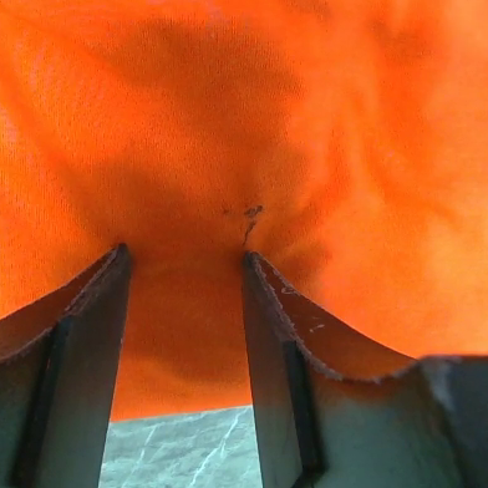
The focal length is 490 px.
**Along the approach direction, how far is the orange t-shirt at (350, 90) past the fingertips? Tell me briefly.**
Looks like 1.4 inches.

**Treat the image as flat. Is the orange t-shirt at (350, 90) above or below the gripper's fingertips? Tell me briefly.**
The orange t-shirt at (350, 90) appears above the gripper's fingertips in the image.

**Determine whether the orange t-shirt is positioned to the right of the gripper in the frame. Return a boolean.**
True

